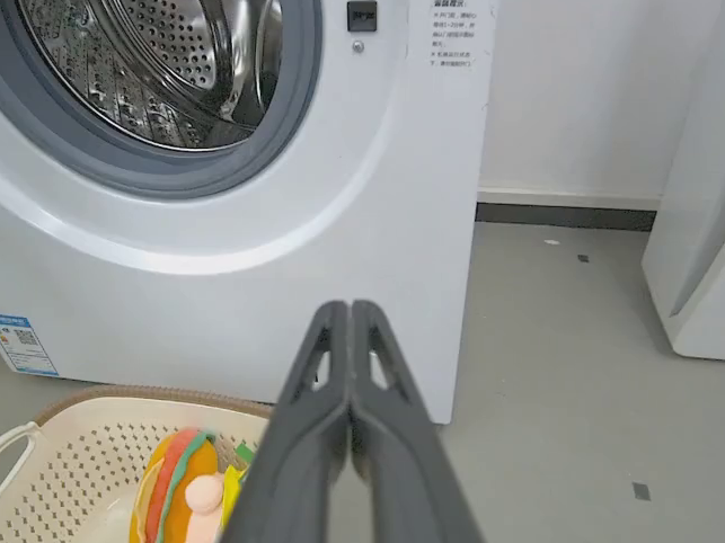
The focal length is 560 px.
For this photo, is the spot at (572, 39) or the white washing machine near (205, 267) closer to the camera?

The white washing machine near (205, 267)

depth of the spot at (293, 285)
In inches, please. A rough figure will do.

23 in

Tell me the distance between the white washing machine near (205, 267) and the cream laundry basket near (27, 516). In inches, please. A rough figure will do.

12 in

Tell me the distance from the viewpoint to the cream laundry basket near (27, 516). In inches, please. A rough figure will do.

20 in

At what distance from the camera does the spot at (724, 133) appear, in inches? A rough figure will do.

26 in

